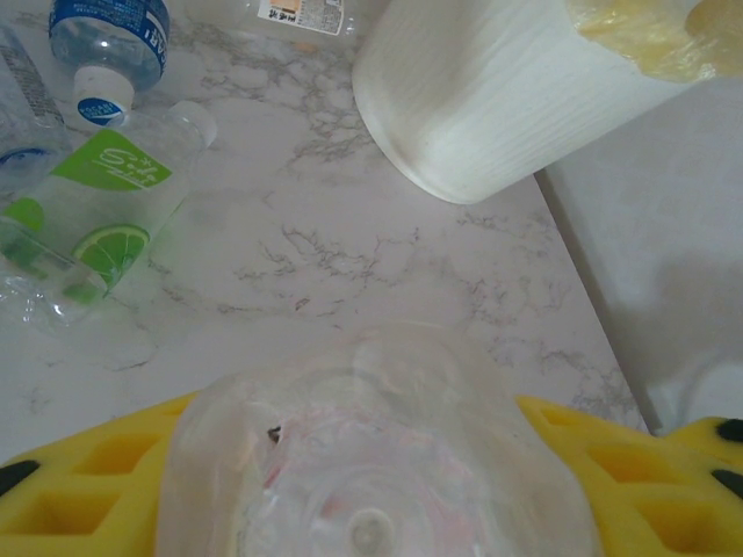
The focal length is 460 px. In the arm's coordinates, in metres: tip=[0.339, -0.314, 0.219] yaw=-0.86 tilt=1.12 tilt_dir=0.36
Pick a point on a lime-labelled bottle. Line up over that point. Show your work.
Lime-labelled bottle: pixel (110, 192)
Where the gripper would land: (153, 472)
Offset right in the image ≈ -0.062 m
Offset up in the image ≈ 0.124 m
Image right, in the arm's axes = (cos(yaw), sin(yaw)) = (cos(-0.86), sin(-0.86)) = (0.652, -0.758)
Image up, in the arm's axes = (-sin(yaw), cos(yaw)) = (0.758, 0.652)
Move = offset right × image right + offset up × image up = -0.062 × (0.652, -0.758) + 0.124 × (0.758, 0.652) = (0.054, 0.128) m
New position = tip + move = (0.339, -0.314) + (0.054, 0.128) = (0.393, -0.186) m
Distance to move = √(0.054² + 0.128²) = 0.139 m
Already lined up (within 0.02 m)? 0.139 ≥ 0.02, so no
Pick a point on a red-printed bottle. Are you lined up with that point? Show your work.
Red-printed bottle: pixel (372, 464)
Where the gripper would land: (153, 472)
Offset right in the image ≈ -0.017 m (as if seen from straight overhead; perspective puts the point's pixel right of the landing spot)
Offset up in the image ≈ -0.013 m
Image right, in the arm's axes = (cos(yaw), sin(yaw)) = (cos(-0.86), sin(-0.86)) = (0.652, -0.758)
Image up, in the arm's axes = (-sin(yaw), cos(yaw)) = (0.758, 0.652)
Move = offset right × image right + offset up × image up = -0.017 × (0.652, -0.758) + (-0.013) × (0.758, 0.652) = (-0.021, 0.004) m
New position = tip + move = (0.339, -0.314) + (-0.021, 0.004) = (0.318, -0.310) m
Distance to move = √((-0.021)² + 0.004²) = 0.021 m
Lined up (within 0.02 m)? 0.021 ≥ 0.02, so no
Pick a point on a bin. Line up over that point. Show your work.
Bin: pixel (499, 105)
Where the gripper would land: (153, 472)
Offset right in the image ≈ 0.169 m
Offset up in the image ≈ 0.273 m
Image right, in the arm's axes = (cos(yaw), sin(yaw)) = (cos(-0.86), sin(-0.86)) = (0.652, -0.758)
Image up, in the arm's axes = (-sin(yaw), cos(yaw)) = (0.758, 0.652)
Move = offset right × image right + offset up × image up = 0.169 × (0.652, -0.758) + 0.273 × (0.758, 0.652) = (0.317, 0.050) m
New position = tip + move = (0.339, -0.314) + (0.317, 0.050) = (0.656, -0.264) m
Distance to move = √(0.317² + 0.050²) = 0.321 m
Already lined up (within 0.02 m)? 0.321 ≥ 0.02, so no
